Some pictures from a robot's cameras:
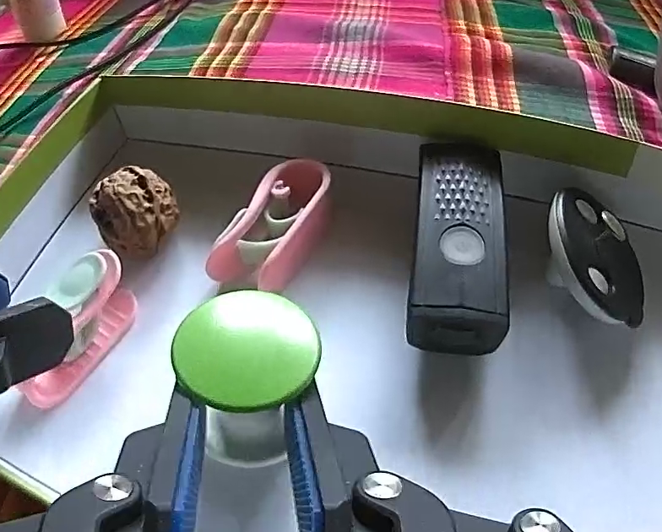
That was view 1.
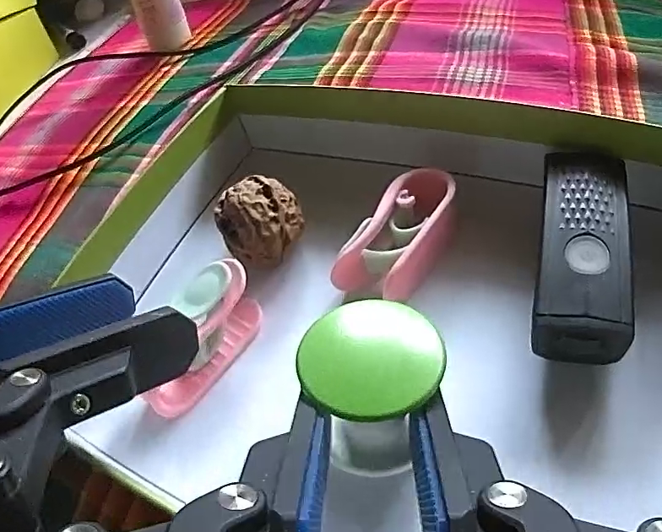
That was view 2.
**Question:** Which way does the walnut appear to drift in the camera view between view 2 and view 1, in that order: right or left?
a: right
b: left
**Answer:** b

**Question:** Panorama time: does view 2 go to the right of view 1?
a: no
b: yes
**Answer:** a

